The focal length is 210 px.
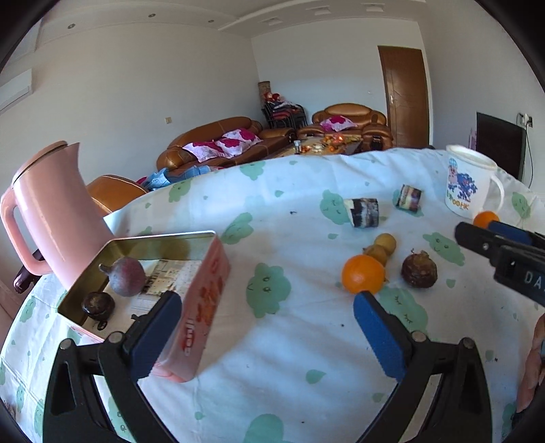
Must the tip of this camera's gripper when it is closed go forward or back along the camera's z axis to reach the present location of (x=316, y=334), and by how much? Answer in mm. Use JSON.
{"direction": "forward", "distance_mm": 19}

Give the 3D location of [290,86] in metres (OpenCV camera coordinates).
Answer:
(0.497, -3.046, 3.526)

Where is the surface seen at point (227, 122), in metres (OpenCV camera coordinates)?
(-0.620, -1.747, 2.920)

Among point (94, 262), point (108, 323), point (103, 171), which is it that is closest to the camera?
point (108, 323)

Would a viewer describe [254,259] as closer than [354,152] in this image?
Yes

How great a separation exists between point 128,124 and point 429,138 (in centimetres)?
494.8

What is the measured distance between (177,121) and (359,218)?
3.003 metres

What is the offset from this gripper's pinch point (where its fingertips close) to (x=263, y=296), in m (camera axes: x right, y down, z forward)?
(-0.003, 0.026, 0.062)

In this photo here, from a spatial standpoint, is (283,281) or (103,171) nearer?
(283,281)

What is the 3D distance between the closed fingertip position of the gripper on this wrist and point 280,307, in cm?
5.9

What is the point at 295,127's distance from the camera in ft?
11.487

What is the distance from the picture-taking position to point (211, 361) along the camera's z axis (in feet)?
0.468

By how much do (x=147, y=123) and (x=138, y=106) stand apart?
0.269m

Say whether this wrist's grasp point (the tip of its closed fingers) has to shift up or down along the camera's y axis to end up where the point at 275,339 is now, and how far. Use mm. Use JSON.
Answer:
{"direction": "down", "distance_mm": 51}

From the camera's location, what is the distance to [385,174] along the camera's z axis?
11.60 inches

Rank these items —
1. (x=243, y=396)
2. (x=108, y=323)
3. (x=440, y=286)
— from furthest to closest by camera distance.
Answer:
1. (x=108, y=323)
2. (x=440, y=286)
3. (x=243, y=396)

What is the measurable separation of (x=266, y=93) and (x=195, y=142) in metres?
2.377

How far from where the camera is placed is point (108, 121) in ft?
5.261

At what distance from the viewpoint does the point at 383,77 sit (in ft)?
8.580

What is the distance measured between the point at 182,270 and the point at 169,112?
290.5cm

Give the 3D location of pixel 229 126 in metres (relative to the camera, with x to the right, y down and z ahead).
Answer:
(-0.570, -1.662, 2.914)

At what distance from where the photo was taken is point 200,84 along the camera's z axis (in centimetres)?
256.1

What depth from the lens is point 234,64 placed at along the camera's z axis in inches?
118.87

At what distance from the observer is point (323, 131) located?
2967 millimetres

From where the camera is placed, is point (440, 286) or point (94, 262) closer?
point (440, 286)

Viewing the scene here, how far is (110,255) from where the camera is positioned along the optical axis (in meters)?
0.257

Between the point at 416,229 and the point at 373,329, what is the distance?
21.5 cm
